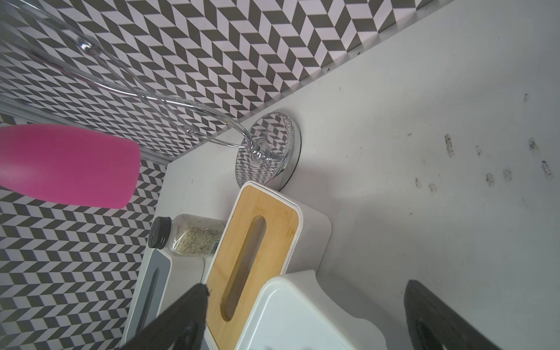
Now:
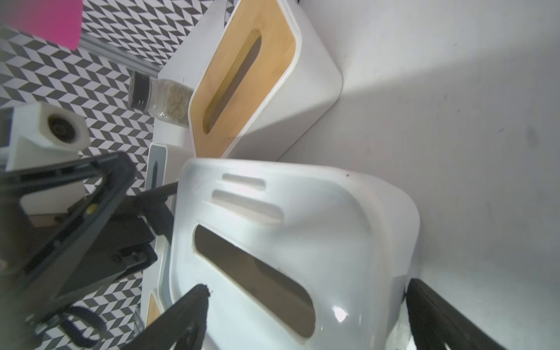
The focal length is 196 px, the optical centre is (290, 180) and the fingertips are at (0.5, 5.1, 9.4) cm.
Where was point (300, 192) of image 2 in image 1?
out of view
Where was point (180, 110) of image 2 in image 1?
[191, 248]
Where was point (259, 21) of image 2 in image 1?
[261, 209]
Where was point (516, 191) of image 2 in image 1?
out of view
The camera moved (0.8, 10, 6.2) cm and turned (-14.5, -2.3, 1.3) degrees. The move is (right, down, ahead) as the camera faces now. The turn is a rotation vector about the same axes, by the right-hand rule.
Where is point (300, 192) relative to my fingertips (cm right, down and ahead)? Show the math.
Same point in image 1: out of view, so can't triangulate
Depth by eye ≈ 10.0 cm
Right of the camera = (x - centre x) · depth / focal length = (300 - 290) · 10.0 / 196 = 0.5 cm
Down from the camera = (y - centre y) · depth / focal length = (192 - 180) · 10.0 / 196 = 0.6 cm
From the fingertips = (right, down, depth) - fingertips = (0.5, 0.6, 10.0) - (0.5, 5.1, 9.4) = (0.0, -4.5, 0.6) cm
Would the fingertips close on that exact spot? no
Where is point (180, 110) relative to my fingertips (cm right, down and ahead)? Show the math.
Same point in image 1: (191, 248)
Lens distortion: small, but non-square pixels can throw off triangulation
Depth by eye ≈ 26.3 cm
Right of the camera ≈ -14.8 cm
Down from the camera ≈ -8.8 cm
From the fingertips = (right, down, depth) - fingertips = (-14.8, -8.8, 26.3) - (0.5, 5.1, 9.4) = (-15.3, -13.9, 16.9) cm
Would the fingertips close on that exact spot? no
